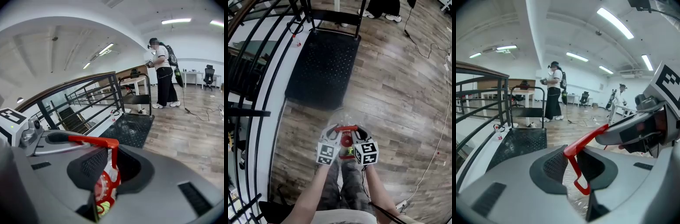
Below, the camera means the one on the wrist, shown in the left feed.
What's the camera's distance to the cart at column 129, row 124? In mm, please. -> 948 millimeters
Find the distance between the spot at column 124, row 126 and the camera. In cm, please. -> 94.6 centimeters
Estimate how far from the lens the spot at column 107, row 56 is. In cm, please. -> 440.7 centimeters
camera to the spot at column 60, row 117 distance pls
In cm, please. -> 447.0 centimeters
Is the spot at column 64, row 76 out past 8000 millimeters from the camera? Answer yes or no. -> no
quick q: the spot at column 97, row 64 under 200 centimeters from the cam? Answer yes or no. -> no
